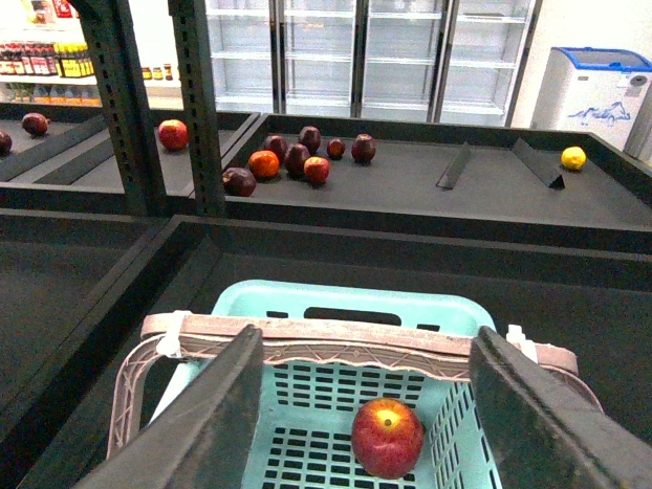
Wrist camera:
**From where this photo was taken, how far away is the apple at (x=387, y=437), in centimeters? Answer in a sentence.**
The apple at (x=387, y=437) sits about 43.8 cm away.

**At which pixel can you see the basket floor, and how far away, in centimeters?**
(x=306, y=454), 49.2 cm

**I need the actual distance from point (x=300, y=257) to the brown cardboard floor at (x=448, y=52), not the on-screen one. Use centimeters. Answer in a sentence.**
The camera can't see the brown cardboard floor from here.

